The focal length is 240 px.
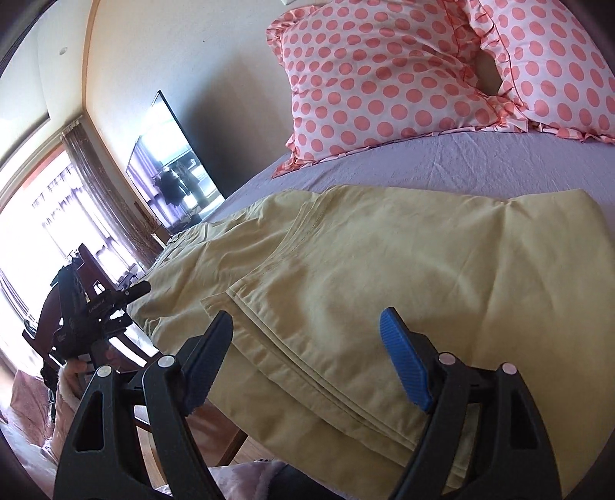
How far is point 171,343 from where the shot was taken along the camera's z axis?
0.199 meters

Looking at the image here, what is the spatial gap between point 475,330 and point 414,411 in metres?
0.050

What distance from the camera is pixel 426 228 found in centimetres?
16.2

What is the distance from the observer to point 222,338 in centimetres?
9.9

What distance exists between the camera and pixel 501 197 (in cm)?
16.0

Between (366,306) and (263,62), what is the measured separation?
2.421 feet

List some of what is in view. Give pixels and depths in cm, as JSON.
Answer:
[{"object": "cuffs", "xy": [292, 346], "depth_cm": 13.4}]

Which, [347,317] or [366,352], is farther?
[347,317]

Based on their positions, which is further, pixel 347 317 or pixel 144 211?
pixel 144 211

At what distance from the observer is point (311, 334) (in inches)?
5.41

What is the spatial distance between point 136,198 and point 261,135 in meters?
2.512

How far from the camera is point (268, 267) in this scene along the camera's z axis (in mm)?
222

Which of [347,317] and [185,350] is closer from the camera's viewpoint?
[185,350]

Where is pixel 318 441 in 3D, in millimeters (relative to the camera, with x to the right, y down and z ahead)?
(6, 91, 87)

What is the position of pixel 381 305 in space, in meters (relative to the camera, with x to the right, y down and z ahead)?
(0.045, 0.032, 0.134)

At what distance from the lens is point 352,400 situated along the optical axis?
0.094 metres

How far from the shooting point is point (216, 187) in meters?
0.847

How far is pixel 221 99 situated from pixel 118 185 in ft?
8.207
